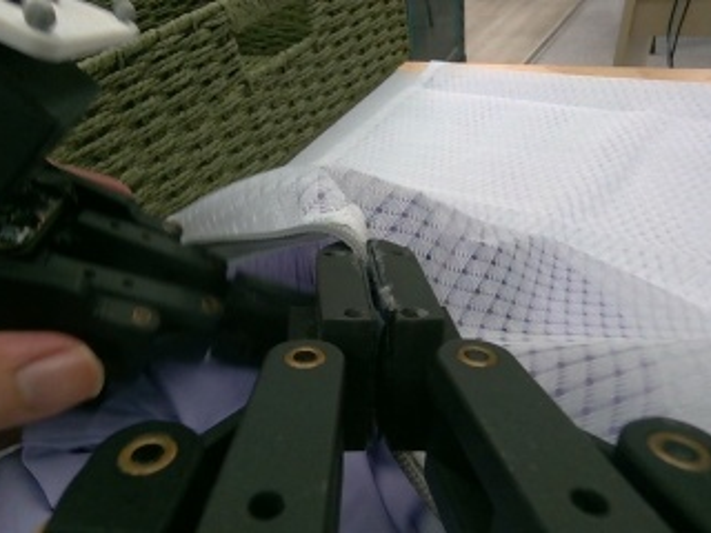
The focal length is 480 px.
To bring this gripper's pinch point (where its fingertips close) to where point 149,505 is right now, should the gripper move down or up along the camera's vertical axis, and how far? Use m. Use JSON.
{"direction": "down", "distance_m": 0.019}

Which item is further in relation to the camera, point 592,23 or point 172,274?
point 592,23

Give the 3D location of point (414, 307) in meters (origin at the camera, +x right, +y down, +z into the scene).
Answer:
(0.010, 0.007, 0.085)

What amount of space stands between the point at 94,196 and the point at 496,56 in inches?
84.60

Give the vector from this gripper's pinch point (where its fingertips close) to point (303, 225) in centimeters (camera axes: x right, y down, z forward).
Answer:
(-1.9, -1.8, 2.9)

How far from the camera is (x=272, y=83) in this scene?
0.335 metres

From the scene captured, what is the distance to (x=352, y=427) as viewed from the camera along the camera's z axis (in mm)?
82

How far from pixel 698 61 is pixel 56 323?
60.33 inches

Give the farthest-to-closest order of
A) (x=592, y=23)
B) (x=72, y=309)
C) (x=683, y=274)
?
(x=592, y=23) > (x=683, y=274) > (x=72, y=309)

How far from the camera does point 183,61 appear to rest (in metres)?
0.271

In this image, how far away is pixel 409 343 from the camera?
0.081m

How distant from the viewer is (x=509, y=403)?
0.064 meters

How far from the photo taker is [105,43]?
0.113m

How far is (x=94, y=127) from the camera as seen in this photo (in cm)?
23.9

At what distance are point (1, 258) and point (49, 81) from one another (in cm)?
4.4

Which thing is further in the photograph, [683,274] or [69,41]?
[683,274]

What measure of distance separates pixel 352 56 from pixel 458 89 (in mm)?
93

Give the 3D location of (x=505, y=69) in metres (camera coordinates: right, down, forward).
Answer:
(0.128, -0.169, 0.419)

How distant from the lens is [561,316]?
0.195 m

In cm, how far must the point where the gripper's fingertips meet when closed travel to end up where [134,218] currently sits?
9.3

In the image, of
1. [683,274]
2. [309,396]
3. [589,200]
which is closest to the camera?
[309,396]

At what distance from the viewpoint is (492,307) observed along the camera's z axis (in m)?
0.186

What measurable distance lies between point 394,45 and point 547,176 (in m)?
0.230

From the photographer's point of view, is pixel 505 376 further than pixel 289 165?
No

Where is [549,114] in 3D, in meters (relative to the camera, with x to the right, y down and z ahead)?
(0.139, -0.110, 0.352)

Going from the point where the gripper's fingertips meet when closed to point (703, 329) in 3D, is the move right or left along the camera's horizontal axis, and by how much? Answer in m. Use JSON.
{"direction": "right", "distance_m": 0.136}

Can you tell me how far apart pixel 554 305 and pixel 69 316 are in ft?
0.561
